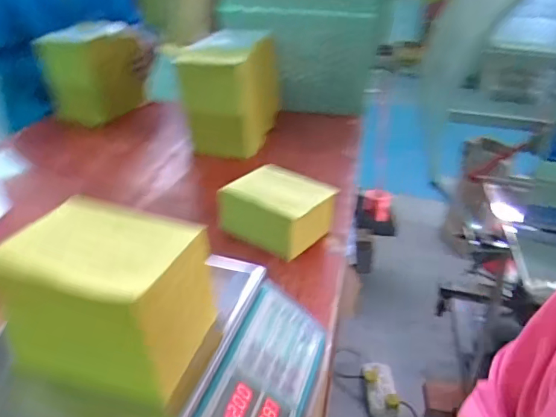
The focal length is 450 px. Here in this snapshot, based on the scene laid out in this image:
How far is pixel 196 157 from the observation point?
101.8 cm

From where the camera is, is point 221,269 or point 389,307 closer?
point 221,269

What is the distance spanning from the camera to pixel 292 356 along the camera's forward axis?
0.523 m

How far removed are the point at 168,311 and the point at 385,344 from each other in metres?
1.475

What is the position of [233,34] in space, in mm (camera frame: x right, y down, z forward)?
(-124, -479, 1250)

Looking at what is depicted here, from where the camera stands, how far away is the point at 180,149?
1.048 m

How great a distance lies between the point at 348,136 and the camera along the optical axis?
57.09 inches

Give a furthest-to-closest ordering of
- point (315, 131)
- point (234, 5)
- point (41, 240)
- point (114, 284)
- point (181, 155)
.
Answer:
1. point (234, 5)
2. point (315, 131)
3. point (181, 155)
4. point (41, 240)
5. point (114, 284)

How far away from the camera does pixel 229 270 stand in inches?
22.60

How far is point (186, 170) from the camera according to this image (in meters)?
1.010

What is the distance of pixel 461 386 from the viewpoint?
1333mm

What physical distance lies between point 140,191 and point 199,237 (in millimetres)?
626

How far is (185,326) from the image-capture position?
17.01 inches

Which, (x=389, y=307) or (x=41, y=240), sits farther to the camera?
(x=389, y=307)

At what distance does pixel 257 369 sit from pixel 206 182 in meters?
0.588

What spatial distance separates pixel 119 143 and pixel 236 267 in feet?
2.242

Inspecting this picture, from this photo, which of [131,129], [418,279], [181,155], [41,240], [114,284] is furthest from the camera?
[418,279]

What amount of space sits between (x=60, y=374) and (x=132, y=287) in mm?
121

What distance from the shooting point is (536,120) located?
56.92 inches

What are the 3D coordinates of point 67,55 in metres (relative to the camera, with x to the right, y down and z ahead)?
(-0.523, -0.379, 1.126)

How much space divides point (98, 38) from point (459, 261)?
1.816 metres

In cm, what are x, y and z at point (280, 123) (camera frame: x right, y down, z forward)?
(0.6, -25.1, 133.6)
